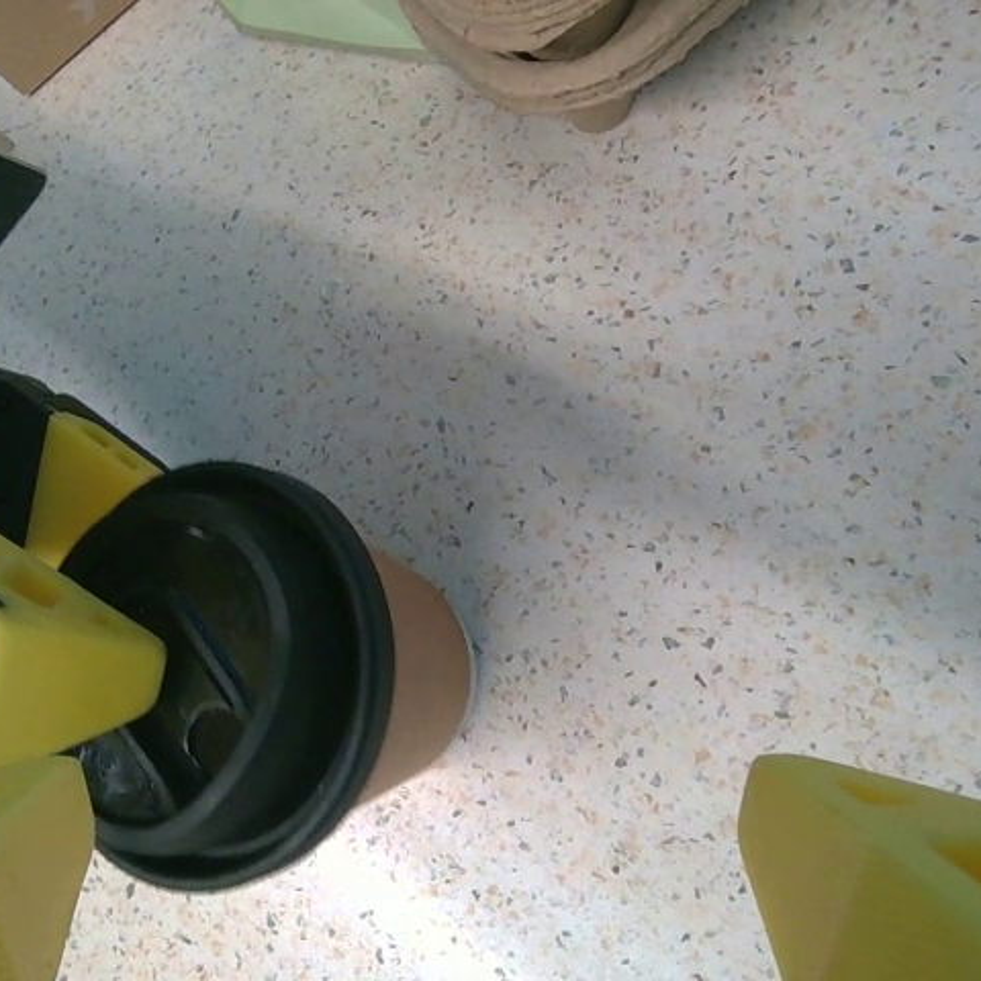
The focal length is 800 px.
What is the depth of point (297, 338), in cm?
29.5
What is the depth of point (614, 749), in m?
0.216
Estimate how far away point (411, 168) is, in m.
0.289
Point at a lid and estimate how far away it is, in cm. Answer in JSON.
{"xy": [258, 612], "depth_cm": 15.2}
